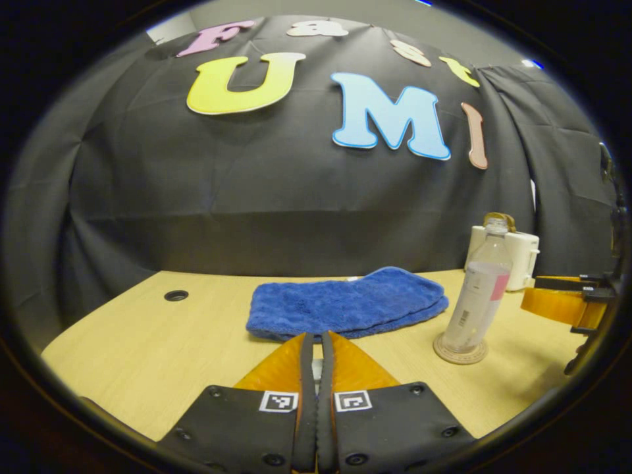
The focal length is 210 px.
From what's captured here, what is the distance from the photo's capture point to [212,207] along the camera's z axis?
0.476 meters

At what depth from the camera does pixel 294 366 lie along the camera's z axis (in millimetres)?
89

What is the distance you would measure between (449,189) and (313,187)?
16.68 inches

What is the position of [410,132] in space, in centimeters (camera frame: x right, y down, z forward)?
(27.9, -35.3, 50.8)

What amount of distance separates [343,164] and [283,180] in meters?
0.162

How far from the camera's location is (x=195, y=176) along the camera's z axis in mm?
452

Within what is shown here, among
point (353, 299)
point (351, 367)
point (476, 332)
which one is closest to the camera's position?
point (351, 367)

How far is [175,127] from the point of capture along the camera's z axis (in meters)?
0.408

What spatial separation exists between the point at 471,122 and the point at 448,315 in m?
0.754

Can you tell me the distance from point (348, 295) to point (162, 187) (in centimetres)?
54.0

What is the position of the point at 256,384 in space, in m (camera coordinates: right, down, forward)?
(-0.027, 0.074, 0.070)

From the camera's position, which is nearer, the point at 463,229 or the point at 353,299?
the point at 353,299

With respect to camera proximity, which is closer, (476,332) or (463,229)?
(476,332)

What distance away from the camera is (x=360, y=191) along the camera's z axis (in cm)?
52.8

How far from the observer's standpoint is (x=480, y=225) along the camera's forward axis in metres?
0.580

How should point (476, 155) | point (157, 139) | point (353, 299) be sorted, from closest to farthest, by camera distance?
point (353, 299) → point (157, 139) → point (476, 155)

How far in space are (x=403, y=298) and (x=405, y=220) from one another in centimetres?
28.9

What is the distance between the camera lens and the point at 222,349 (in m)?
0.233

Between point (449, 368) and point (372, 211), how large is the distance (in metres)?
0.451

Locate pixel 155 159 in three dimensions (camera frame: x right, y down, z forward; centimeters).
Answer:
(-43.4, -24.3, 41.1)

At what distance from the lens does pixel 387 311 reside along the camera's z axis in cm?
31.0

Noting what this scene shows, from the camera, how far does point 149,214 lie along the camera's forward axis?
0.437m

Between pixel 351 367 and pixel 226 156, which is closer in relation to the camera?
pixel 351 367
